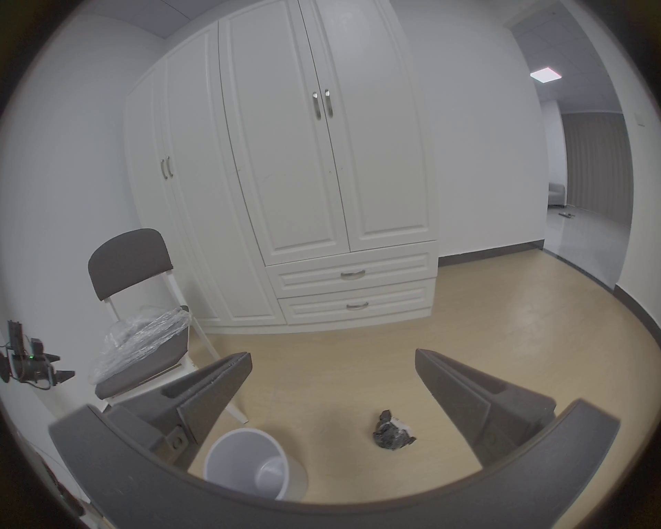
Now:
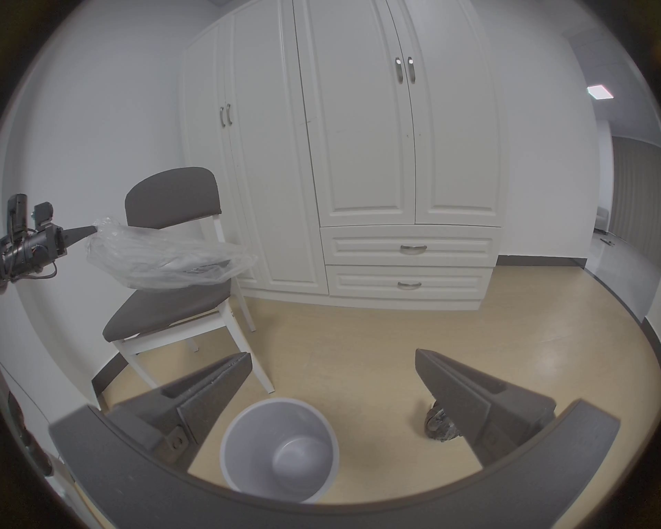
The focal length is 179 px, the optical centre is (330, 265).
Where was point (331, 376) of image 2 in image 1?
[295, 401]
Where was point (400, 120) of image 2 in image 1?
[322, 157]
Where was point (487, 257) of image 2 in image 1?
[427, 269]
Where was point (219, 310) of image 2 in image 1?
[181, 363]
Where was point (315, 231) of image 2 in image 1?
[262, 270]
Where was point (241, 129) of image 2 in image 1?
[182, 181]
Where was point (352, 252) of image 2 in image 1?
[298, 284]
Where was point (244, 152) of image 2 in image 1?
[187, 203]
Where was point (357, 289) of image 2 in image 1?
[311, 316]
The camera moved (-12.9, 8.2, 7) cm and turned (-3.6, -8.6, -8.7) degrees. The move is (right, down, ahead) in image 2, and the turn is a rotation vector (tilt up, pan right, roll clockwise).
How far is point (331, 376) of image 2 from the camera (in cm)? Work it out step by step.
Match in image 1: (295, 401)
Lens distortion: too large to triangulate
Estimated depth: about 59.7 cm
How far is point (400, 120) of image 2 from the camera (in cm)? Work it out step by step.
Match in image 1: (322, 157)
Lens distortion: too large to triangulate
Estimated depth: about 50.8 cm
